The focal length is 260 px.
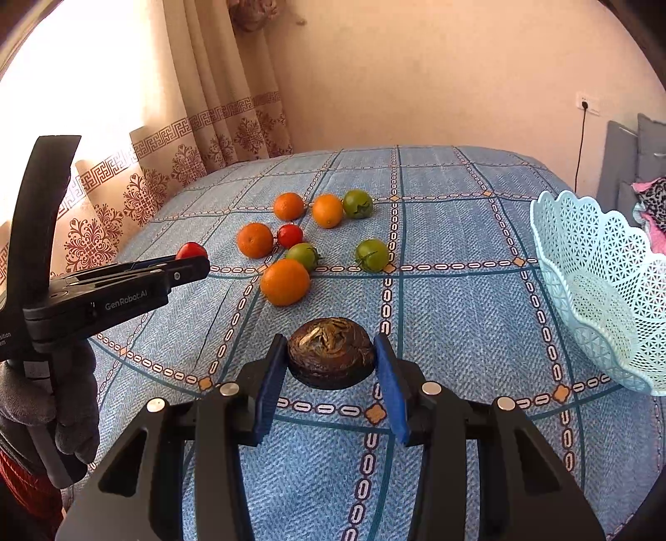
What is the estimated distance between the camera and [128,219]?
1.500ft

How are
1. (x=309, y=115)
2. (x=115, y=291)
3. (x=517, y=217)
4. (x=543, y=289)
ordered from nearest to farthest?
1. (x=115, y=291)
2. (x=543, y=289)
3. (x=517, y=217)
4. (x=309, y=115)

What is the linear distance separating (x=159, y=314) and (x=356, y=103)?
1113 mm

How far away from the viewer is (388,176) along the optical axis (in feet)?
1.184

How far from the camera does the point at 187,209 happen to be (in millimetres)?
412

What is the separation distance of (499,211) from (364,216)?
166mm

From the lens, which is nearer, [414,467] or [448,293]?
[414,467]

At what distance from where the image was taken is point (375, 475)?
10.7cm

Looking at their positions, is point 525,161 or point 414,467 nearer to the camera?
point 414,467

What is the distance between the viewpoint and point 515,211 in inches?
9.67

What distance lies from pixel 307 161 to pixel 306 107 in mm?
759

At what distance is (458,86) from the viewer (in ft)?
2.490

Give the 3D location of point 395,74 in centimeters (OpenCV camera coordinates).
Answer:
(27.2, -84.1, 80.7)

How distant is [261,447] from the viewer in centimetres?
12.8

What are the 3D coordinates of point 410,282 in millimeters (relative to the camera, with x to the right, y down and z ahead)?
(67, 7, 206)

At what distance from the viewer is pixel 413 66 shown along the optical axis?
29.85 inches

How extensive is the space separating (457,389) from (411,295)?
0.084 m
